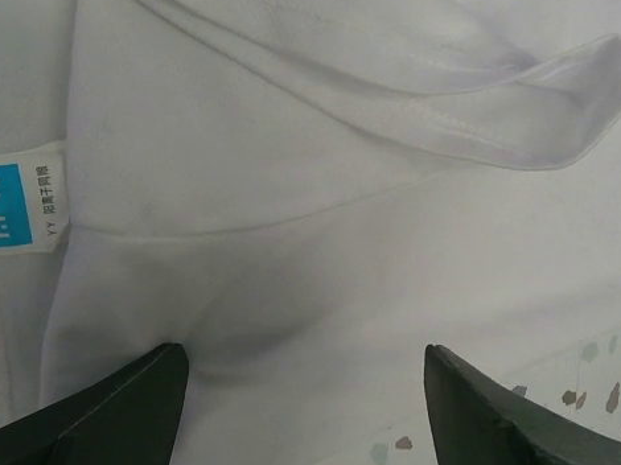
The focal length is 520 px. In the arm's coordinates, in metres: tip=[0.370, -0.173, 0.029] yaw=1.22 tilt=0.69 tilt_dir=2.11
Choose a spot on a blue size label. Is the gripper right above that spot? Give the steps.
Blue size label: at (12, 200)
Spot straight below the gripper: (275, 327)
Offset right in the picture: about -0.065 m
Offset up in the picture: about 0.047 m
Picture right, in the arm's axes = (cos(yaw), sin(yaw)) = (cos(1.22), sin(1.22)) = (0.344, 0.939)
Picture up, in the arm's axes = (-sin(yaw), cos(yaw)) = (-0.939, 0.344)
Move = offset right * picture right + offset up * picture up = -0.065 * (0.344, 0.939) + 0.047 * (-0.939, 0.344) = (-0.066, -0.045) m
Target = tip + move = (0.370, -0.173) + (-0.066, -0.045) = (0.304, -0.218) m
Length of the move = sqrt((-0.066)^2 + (-0.045)^2) = 0.080 m
Lined up (within 0.02 m)? 0.080 >= 0.02, so no
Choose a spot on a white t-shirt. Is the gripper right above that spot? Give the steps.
White t-shirt: at (336, 186)
Spot straight below the gripper: (275, 327)
Offset right in the picture: about 0.021 m
Offset up in the picture: about 0.044 m
Picture right, in the arm's axes = (cos(yaw), sin(yaw)) = (cos(1.22), sin(1.22)) = (0.344, 0.939)
Picture up, in the arm's axes = (-sin(yaw), cos(yaw)) = (-0.939, 0.344)
Move = offset right * picture right + offset up * picture up = 0.021 * (0.344, 0.939) + 0.044 * (-0.939, 0.344) = (-0.034, 0.035) m
Target = tip + move = (0.370, -0.173) + (-0.034, 0.035) = (0.336, -0.138) m
Length of the move = sqrt((-0.034)^2 + 0.035^2) = 0.049 m
Lined up (within 0.02 m)? 0.049 >= 0.02, so no
